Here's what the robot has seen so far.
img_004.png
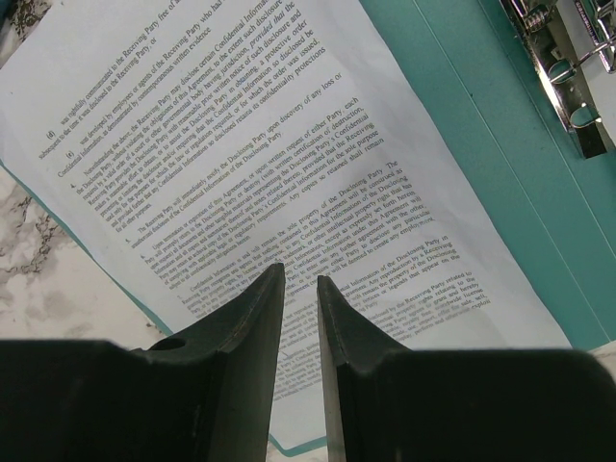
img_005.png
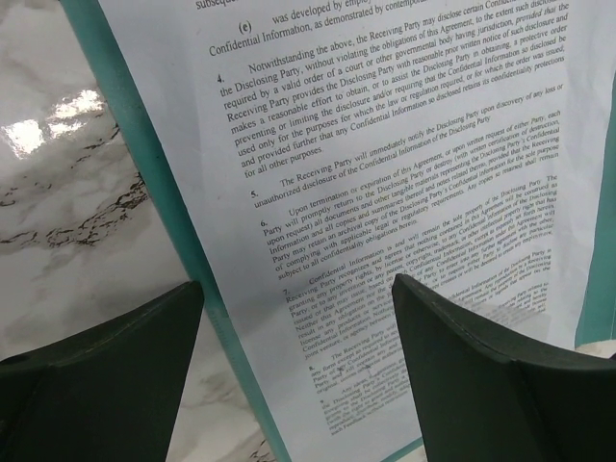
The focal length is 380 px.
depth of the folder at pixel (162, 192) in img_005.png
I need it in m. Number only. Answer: 0.136
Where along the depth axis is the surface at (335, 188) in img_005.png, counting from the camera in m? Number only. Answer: 0.162
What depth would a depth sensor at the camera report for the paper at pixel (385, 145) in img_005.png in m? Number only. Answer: 0.164
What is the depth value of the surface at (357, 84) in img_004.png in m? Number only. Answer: 0.171
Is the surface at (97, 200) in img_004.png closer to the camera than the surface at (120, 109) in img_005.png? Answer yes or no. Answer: No
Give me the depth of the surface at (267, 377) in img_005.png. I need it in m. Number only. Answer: 0.183
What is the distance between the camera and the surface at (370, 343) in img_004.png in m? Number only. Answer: 0.082
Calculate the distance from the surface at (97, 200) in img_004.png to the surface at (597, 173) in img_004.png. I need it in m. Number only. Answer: 0.263
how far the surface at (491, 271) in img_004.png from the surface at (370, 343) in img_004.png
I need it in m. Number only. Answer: 0.143
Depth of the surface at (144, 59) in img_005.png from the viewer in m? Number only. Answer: 0.121
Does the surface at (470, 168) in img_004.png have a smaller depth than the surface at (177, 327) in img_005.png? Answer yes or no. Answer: No
